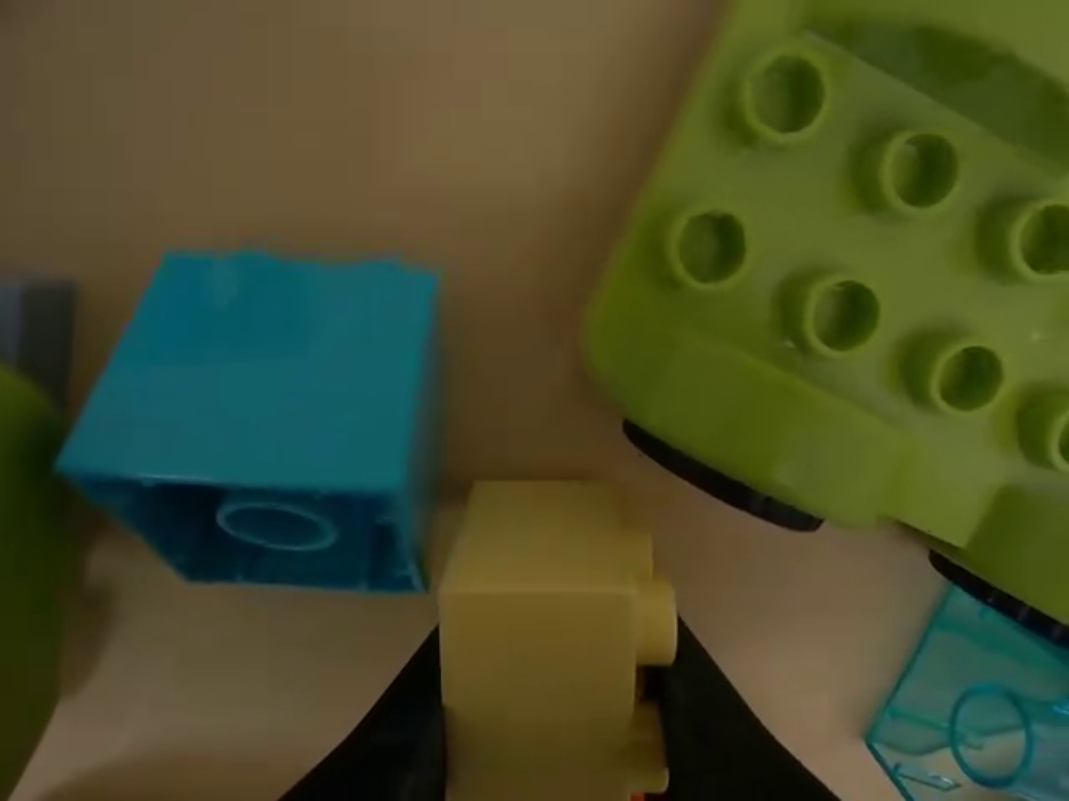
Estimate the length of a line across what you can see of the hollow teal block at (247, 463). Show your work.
True span ~ 4.2 cm
Opposite edges: (241, 581), (260, 252)
Span in the image = sqrt((260 - 241)**2 + (581 - 252)**2) = 330 px
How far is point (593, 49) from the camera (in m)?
0.084
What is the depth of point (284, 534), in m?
0.077
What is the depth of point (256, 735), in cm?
10.1
